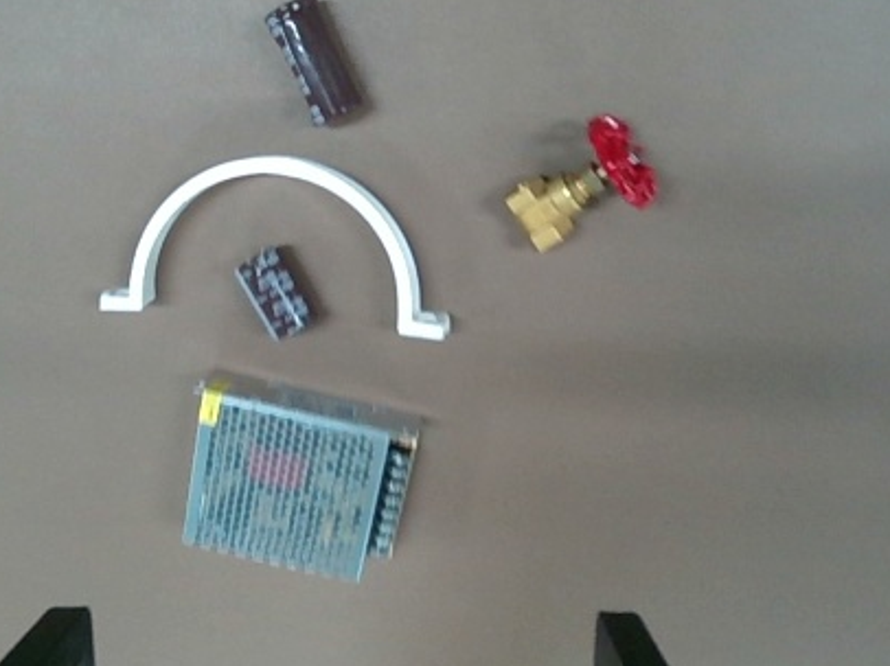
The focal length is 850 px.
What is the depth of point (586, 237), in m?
0.47
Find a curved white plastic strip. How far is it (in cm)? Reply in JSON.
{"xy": [421, 325], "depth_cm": 47.1}
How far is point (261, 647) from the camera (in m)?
0.57
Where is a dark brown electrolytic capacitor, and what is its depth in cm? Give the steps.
Position in the image: (299, 25)
Edge pixels: (289, 4), (343, 119)
Span in the image = √((343 − 289)² + (119 − 4)²) = 127 px
Real span ≈ 6.3 cm
Distance = focal length × real span / span in the image = 850 × 6.3 / 127 = 42.2 cm
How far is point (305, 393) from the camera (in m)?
0.51
